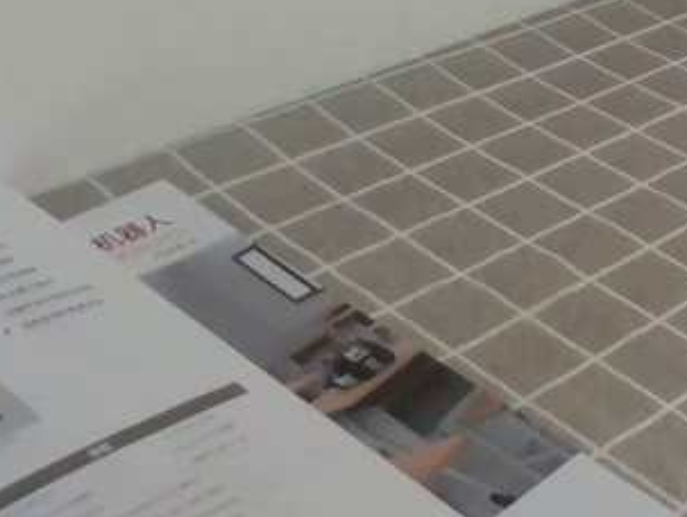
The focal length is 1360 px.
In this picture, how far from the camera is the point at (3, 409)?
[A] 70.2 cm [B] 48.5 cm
B
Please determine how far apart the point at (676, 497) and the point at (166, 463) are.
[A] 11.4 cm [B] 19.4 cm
B
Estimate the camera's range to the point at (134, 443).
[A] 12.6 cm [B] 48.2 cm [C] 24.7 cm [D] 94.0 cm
B
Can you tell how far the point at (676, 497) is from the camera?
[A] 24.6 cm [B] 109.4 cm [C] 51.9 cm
C
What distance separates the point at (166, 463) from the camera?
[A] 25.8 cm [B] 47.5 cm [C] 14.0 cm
B
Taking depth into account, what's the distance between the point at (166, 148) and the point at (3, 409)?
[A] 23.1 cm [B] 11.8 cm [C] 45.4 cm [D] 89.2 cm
A
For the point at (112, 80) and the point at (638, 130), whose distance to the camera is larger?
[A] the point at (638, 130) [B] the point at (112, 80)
A
